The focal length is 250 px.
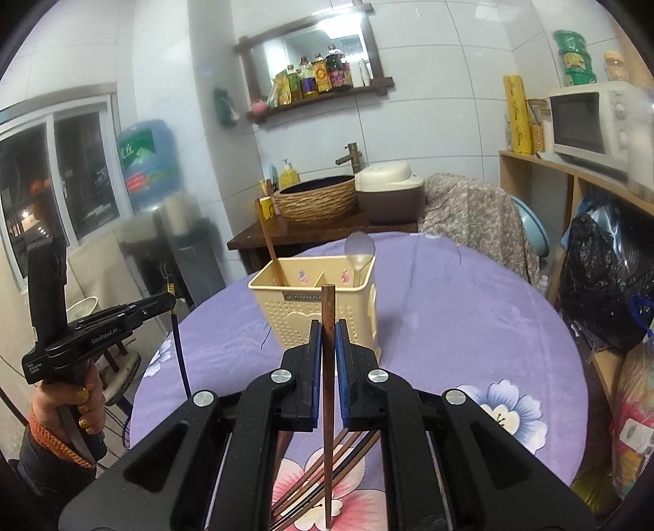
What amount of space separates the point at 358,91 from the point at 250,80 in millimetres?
613

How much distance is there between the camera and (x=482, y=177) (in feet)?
3.404

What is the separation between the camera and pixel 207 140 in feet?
2.989

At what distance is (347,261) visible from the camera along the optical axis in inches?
12.13

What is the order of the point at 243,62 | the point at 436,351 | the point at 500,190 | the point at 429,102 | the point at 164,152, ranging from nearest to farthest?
1. the point at 436,351
2. the point at 500,190
3. the point at 164,152
4. the point at 429,102
5. the point at 243,62

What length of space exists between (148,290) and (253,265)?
61.7 centimetres

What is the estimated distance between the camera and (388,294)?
468mm

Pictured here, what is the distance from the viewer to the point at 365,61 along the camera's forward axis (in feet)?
2.966

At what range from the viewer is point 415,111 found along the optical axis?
3.243 ft

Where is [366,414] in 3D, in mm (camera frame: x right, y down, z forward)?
(11, 43, 62)

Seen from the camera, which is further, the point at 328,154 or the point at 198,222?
the point at 328,154

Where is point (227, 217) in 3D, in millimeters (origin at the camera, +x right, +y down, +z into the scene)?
(-454, -206, 1062)

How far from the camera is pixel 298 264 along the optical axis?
0.334 m

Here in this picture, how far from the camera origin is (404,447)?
0.045m

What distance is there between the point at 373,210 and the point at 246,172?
0.745m

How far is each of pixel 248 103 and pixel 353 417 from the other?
1.508m

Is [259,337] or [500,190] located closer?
[259,337]

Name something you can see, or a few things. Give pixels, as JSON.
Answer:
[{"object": "brown wooden chopstick", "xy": [327, 310]}]
